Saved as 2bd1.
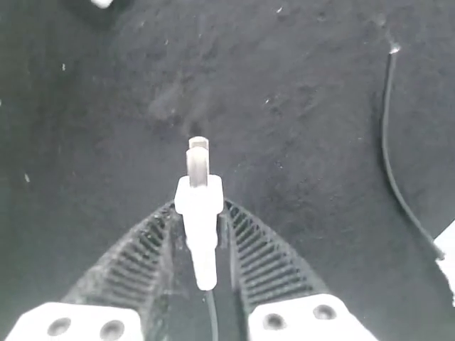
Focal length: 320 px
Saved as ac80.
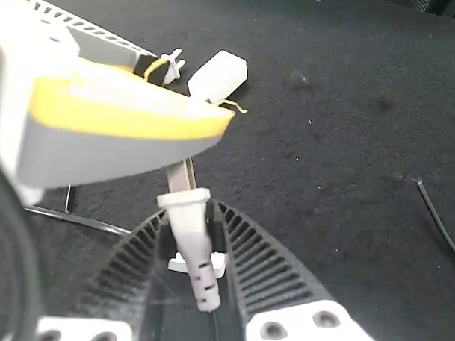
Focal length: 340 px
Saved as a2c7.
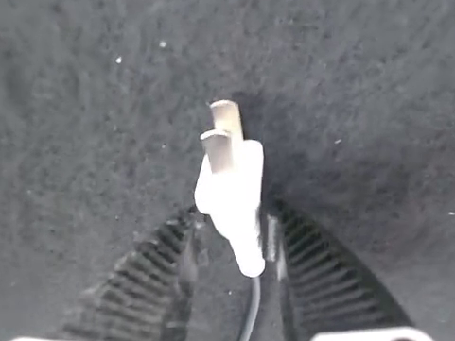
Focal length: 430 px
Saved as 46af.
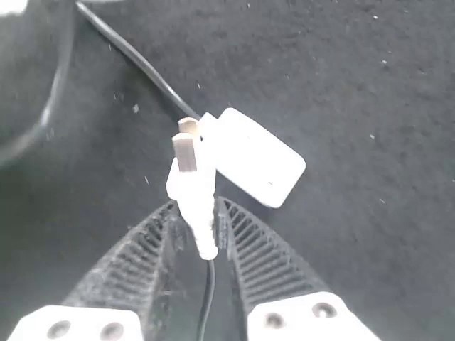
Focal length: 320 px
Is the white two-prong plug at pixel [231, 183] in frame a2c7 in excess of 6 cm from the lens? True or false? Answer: true
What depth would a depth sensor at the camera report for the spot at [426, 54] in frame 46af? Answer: 19.6 cm
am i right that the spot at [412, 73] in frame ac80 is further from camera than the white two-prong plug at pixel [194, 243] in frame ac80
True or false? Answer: true
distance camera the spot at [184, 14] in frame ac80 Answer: 38.3 cm
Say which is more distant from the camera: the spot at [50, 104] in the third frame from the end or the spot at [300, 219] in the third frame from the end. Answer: the spot at [300, 219] in the third frame from the end
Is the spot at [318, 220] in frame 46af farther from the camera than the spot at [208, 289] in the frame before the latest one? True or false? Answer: true
